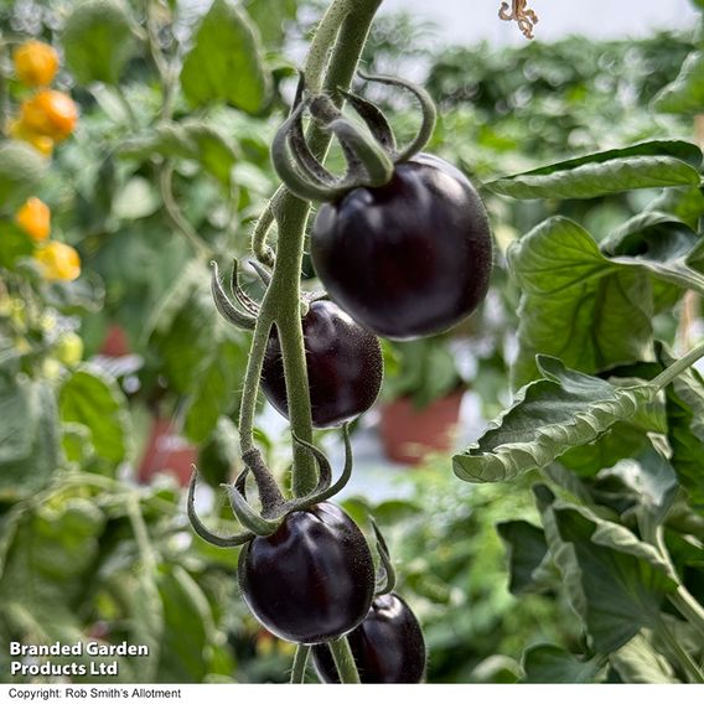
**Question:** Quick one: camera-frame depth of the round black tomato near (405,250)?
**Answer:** Around 0.327 metres

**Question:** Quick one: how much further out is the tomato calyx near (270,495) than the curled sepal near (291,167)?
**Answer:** Around 0.053 metres

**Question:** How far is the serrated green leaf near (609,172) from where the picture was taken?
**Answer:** Around 0.473 metres

